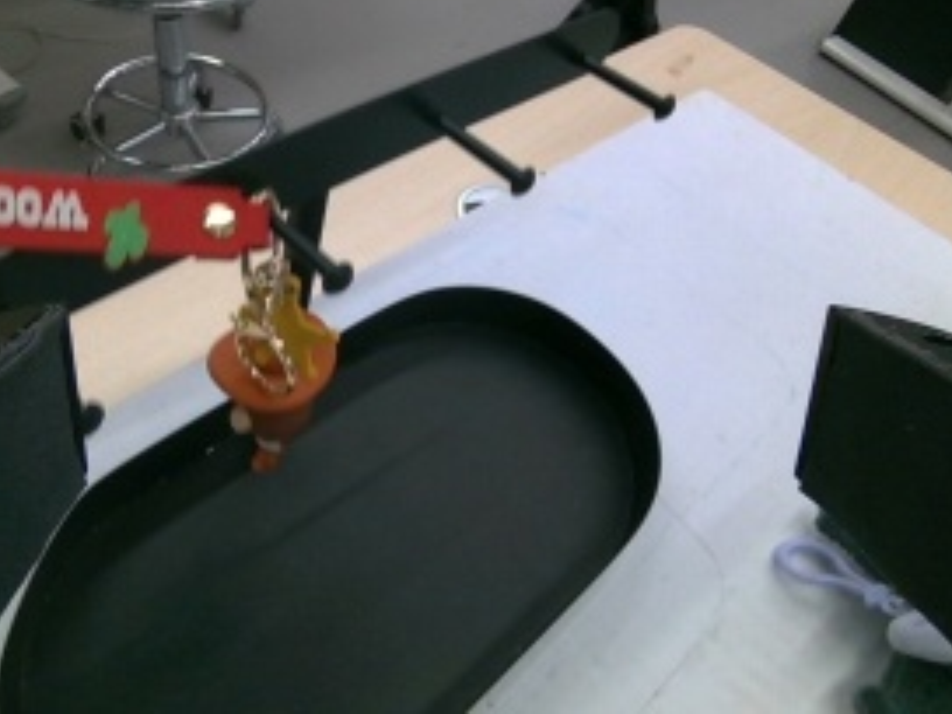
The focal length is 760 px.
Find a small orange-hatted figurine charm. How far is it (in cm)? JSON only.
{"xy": [274, 358], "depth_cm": 22.3}
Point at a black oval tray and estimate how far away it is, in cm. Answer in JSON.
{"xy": [341, 582], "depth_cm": 31.9}
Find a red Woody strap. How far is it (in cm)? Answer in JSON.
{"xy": [120, 225], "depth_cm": 16.9}
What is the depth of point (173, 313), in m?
0.417
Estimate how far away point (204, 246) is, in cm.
17.9
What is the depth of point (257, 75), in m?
1.621
